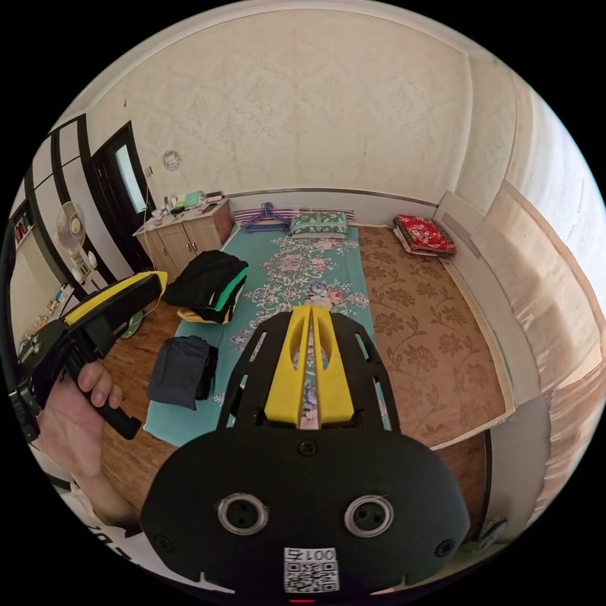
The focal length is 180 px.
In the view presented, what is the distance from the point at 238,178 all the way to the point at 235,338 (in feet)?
6.431

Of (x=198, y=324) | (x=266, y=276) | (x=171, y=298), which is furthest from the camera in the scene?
(x=266, y=276)

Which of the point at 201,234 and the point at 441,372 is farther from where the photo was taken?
the point at 201,234

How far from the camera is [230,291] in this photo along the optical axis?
1027 mm

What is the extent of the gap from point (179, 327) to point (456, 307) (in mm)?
2352

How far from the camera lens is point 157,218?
1871 mm

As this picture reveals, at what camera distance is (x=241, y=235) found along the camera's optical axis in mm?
2034

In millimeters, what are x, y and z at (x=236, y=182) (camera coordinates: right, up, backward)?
(-864, 1597, -1803)

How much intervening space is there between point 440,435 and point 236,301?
1.653 meters

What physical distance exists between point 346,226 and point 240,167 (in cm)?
149.1

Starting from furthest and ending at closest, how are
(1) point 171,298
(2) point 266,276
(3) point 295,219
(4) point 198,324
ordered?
(3) point 295,219
(2) point 266,276
(4) point 198,324
(1) point 171,298

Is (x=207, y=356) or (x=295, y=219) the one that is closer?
(x=207, y=356)

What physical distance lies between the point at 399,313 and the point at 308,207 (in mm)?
1723

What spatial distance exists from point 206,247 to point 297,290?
4.763 feet

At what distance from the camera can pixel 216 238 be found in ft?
6.167

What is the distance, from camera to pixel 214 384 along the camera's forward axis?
0.928 metres

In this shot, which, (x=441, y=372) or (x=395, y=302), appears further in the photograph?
(x=395, y=302)

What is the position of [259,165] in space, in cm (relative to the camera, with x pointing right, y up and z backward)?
(-54.0, 169.3, -164.3)

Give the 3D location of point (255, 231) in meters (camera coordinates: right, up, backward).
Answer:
(-0.628, 0.982, -2.072)

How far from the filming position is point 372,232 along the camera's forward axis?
2048 mm

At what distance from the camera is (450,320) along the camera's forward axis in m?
1.180

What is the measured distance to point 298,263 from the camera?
1.629 m

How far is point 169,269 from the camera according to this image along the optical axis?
7.221 ft
